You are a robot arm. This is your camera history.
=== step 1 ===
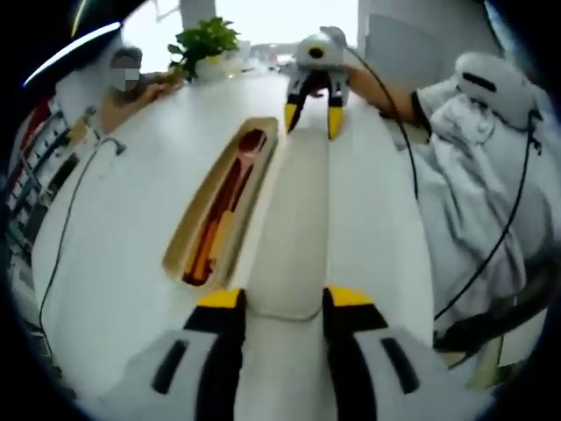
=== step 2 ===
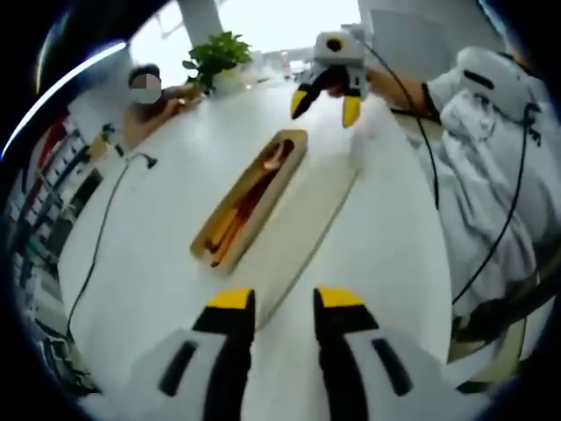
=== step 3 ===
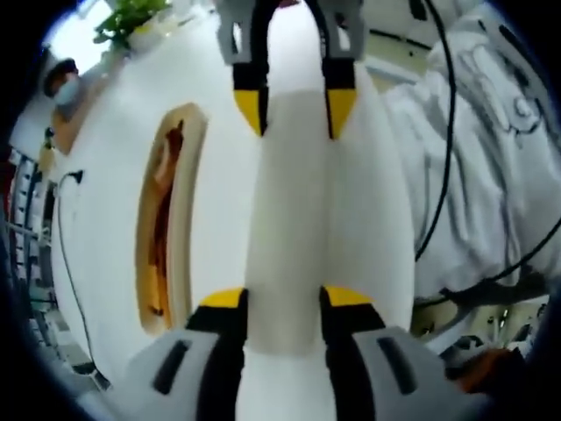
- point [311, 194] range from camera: 14 cm
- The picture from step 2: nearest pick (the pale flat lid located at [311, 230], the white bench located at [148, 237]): the pale flat lid
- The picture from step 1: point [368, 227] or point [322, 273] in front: point [322, 273]
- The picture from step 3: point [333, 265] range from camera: 12 cm
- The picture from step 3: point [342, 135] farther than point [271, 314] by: 2 cm
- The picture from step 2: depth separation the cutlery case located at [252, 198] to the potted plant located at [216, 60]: 43 cm
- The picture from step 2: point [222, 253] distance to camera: 17 cm
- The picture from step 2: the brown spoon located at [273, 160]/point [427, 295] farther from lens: the brown spoon located at [273, 160]
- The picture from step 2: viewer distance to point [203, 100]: 82 cm
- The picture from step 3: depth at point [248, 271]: 13 cm
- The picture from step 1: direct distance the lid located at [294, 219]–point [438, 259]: 17 cm
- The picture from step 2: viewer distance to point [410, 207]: 17 cm
